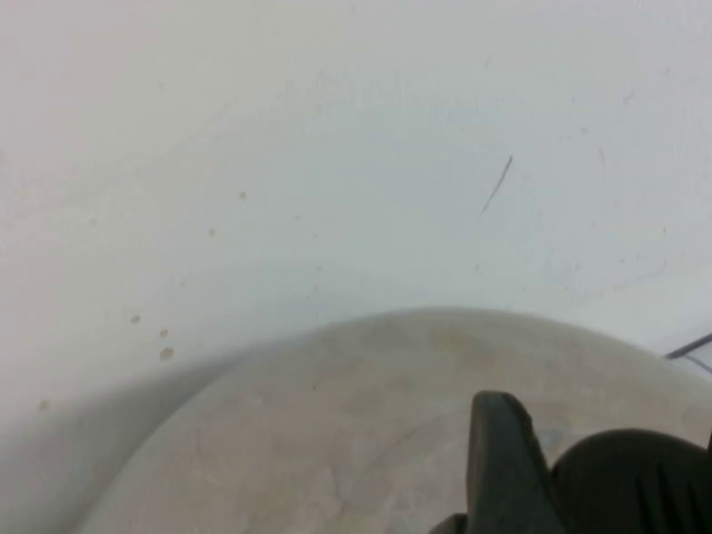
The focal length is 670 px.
Question: How much distance separates the camera from point (148, 107)?
Answer: 0.222 m

Question: Measure the straight-line distance from point (255, 235) to point (148, 107).
Answer: 0.073 m

Question: Point (481, 443) or point (340, 48): which one is nearer the camera?
Answer: point (481, 443)

Question: For this image, determine the depth of point (541, 23).
Answer: 0.309 m

Question: How much distance separates the camera from point (255, 235)?
Answer: 0.278 m

